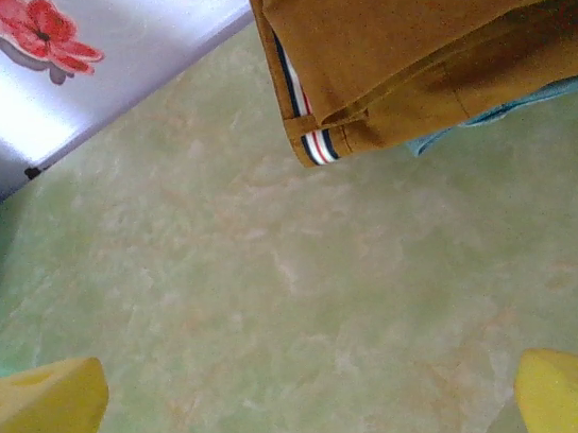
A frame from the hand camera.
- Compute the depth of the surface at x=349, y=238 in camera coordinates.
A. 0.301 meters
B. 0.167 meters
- A
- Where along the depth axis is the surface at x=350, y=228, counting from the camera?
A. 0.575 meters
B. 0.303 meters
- B
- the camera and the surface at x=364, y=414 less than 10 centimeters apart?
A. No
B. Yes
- A
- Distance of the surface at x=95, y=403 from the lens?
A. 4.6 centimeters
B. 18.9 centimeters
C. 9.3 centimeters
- C
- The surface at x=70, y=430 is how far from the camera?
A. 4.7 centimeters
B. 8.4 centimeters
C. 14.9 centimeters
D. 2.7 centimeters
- B
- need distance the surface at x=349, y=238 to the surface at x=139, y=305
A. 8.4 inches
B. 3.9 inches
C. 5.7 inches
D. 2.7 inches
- A
